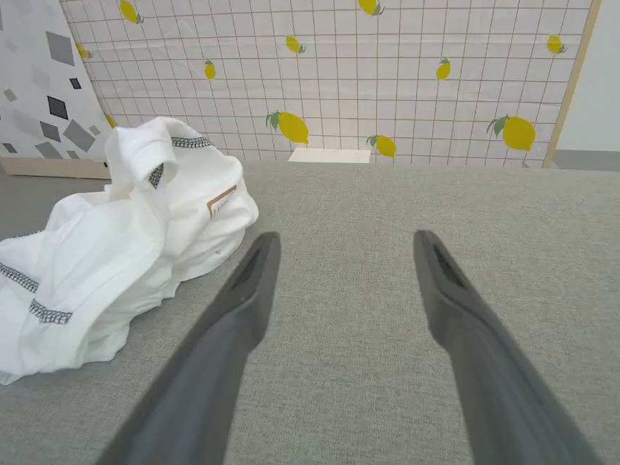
Estimate the camera's range to the spot at (420, 136). Measure in inches. A rough figure will do. Return JSON.
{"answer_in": 36}

distance camera the spot at (392, 157)
Measure in inches. A rough figure will do. Return JSON.
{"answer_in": 38}

How much extra distance from the camera does the spot at (357, 126) have compared with the spot at (124, 178) in inches? A rough figure will do. Return JSON.
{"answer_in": 27}

